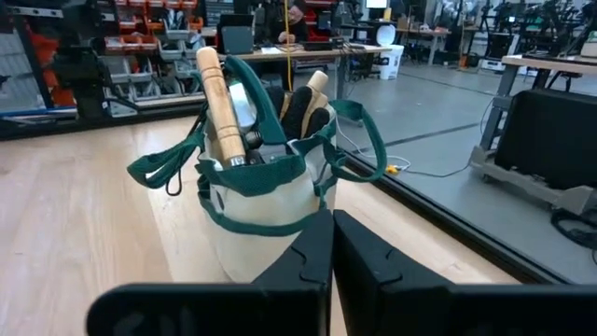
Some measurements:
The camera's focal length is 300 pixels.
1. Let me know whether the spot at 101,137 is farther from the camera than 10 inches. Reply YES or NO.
YES
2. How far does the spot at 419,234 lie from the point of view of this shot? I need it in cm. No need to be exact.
30
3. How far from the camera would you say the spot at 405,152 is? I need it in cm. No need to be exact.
222
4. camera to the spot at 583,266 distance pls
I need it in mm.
1385
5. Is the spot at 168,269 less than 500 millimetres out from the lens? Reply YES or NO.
YES
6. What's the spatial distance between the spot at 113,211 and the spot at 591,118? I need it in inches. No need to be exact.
82
